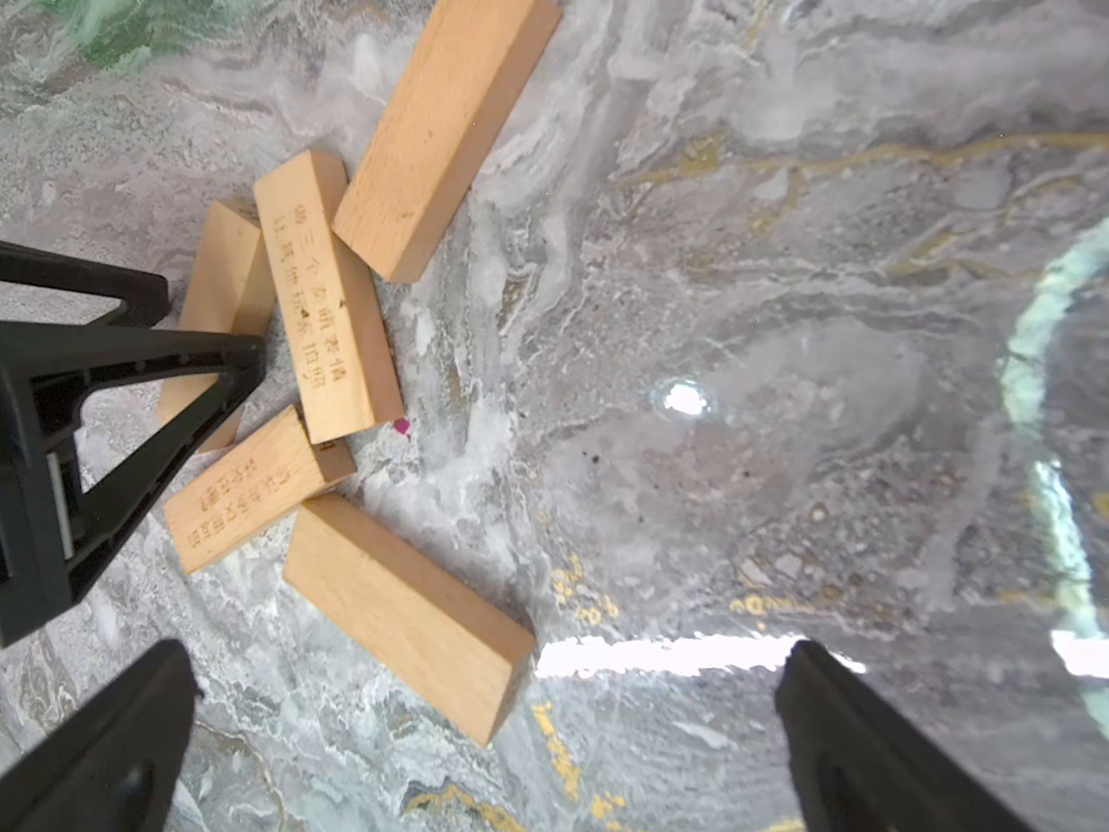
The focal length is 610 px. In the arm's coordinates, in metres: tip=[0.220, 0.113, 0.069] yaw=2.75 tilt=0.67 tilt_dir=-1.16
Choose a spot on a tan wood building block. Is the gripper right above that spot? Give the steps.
Tan wood building block: at (492, 15)
Spot straight below the gripper: (604, 551)
Gap right in the image ≈ -0.022 m
Gap up in the image ≈ 0.118 m
Image right, in the arm's axes = (cos(yaw), sin(yaw)) = (cos(2.75), sin(2.75)) = (-0.924, 0.382)
Image up, in the arm's axes = (-sin(yaw), cos(yaw)) = (-0.382, -0.924)
Move = gap right * image right + gap up * image up = -0.022 * (-0.924, 0.382) + 0.118 * (-0.382, -0.924) = (-0.025, -0.117) m
Target = tip + move = (0.220, 0.113) + (-0.025, -0.117) = (0.195, -0.004) m
Distance to move = sqrt((-0.025)^2 + (-0.117)^2) = 0.120 m
Lined up (within 0.02 m)? 0.120 >= 0.02, so no
